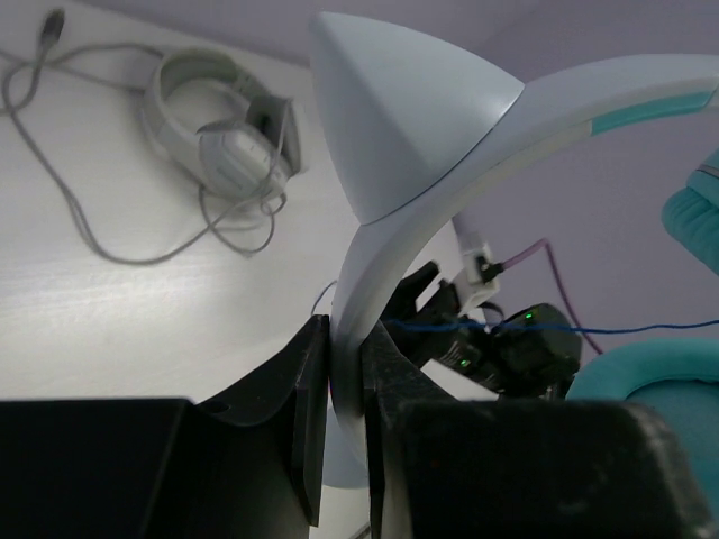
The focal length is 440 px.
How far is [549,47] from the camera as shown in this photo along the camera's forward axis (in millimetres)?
797

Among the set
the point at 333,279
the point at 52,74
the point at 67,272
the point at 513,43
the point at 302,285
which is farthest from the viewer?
the point at 513,43

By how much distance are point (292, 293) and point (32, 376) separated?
0.300m

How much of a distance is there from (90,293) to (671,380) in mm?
460

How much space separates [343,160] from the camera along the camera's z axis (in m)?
0.106

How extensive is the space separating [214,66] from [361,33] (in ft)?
1.837

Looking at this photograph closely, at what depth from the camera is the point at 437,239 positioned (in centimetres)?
90.1

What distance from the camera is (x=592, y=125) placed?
0.088m

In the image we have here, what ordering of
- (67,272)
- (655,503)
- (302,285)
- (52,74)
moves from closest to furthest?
(655,503)
(67,272)
(52,74)
(302,285)

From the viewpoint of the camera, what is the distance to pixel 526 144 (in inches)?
3.53

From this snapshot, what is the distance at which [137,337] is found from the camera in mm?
440

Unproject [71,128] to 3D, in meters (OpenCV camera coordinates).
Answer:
(-0.303, -0.153, 0.452)

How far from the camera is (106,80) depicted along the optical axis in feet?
1.616

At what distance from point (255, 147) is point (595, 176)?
611 millimetres

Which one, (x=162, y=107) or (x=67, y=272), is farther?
(x=162, y=107)

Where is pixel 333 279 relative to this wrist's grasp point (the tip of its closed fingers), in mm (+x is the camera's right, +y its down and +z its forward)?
(-38, -11, 509)

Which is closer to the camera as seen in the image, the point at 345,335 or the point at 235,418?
the point at 235,418

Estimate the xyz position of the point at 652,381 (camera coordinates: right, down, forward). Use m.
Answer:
(0.117, 0.043, 0.176)

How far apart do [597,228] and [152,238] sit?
72.9 cm

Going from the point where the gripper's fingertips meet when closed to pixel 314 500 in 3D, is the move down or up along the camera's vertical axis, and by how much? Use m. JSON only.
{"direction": "down", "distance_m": 0.035}

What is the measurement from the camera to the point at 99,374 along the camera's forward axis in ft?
1.334

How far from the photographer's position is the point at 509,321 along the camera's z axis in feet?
1.455

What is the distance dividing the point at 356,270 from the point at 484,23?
33.85 inches

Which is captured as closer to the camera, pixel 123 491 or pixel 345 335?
pixel 123 491

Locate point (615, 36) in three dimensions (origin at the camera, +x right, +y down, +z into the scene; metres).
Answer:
(0.423, -0.401, 0.728)

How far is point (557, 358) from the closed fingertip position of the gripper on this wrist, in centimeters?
33.8

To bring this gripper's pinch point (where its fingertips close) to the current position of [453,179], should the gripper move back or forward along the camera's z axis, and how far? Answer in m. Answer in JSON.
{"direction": "back", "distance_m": 0.056}
